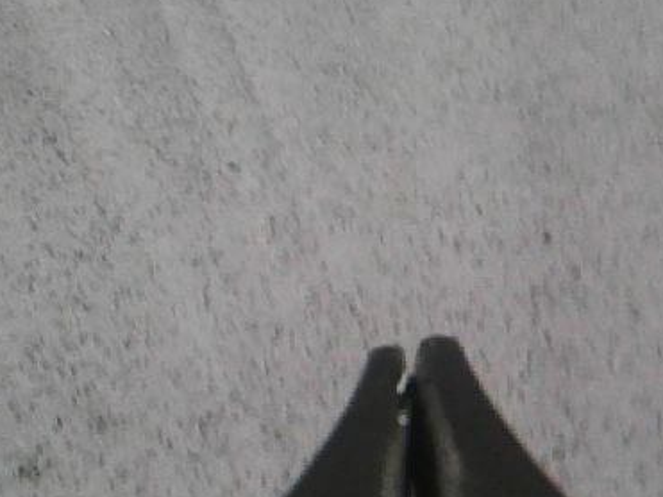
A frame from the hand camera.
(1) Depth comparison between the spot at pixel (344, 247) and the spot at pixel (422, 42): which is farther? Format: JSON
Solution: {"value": "spot at pixel (422, 42)"}
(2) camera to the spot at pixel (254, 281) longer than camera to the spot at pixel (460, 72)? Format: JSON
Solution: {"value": false}
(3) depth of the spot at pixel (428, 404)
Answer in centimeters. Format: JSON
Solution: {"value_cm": 9.5}
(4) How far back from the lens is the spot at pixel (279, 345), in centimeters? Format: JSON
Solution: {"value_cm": 28.0}
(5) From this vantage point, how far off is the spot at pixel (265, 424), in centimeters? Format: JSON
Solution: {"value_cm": 26.0}
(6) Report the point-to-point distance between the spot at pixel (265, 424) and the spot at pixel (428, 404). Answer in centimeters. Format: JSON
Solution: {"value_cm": 17.1}
